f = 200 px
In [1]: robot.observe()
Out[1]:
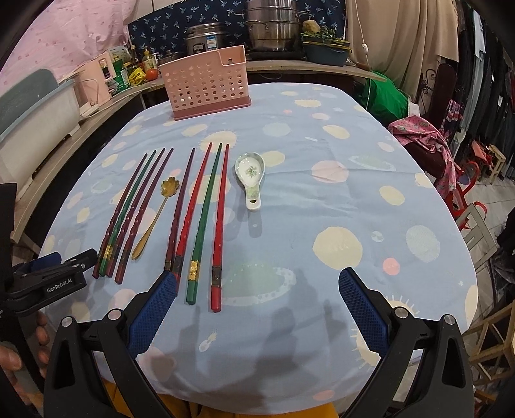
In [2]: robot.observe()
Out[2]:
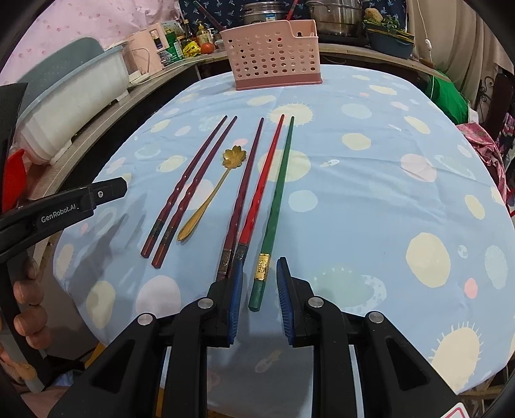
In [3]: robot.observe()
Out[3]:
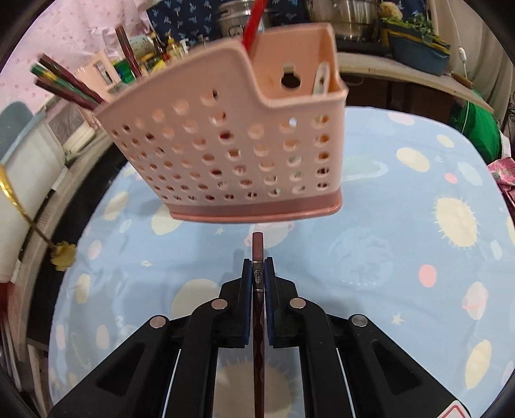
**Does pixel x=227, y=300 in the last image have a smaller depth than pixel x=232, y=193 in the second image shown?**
Yes.

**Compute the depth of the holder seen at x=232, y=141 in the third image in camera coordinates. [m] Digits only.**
0.116

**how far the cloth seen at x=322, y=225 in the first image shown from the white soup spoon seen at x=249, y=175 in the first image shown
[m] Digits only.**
0.107

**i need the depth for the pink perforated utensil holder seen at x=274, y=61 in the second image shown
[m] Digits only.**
0.299

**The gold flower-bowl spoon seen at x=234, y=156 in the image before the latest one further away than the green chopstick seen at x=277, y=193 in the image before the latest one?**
Yes.

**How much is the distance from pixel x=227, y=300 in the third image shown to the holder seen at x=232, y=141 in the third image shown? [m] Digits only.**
0.090

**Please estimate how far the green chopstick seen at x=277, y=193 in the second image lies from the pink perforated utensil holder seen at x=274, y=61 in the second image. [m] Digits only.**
0.307

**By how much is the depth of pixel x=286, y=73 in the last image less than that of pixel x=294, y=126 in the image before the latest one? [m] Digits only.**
0.105

